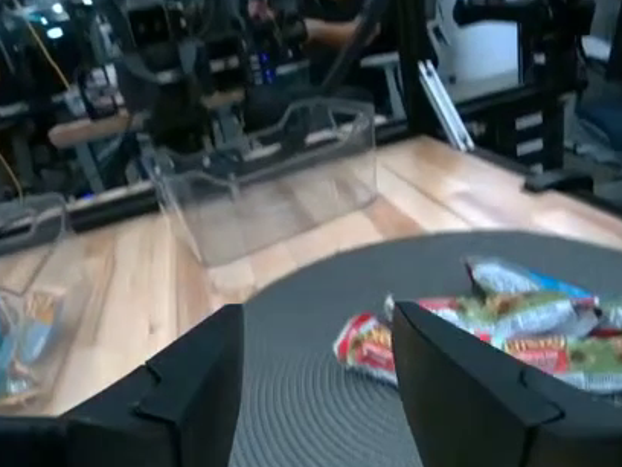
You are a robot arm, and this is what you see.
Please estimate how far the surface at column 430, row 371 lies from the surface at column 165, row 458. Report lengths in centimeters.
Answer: 4.9
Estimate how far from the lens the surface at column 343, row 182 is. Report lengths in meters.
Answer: 0.557
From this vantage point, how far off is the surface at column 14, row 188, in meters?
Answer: 3.417
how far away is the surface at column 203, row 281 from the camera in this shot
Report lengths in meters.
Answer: 0.495
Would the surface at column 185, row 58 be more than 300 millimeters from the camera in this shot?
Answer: Yep
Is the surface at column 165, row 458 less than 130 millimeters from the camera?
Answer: Yep
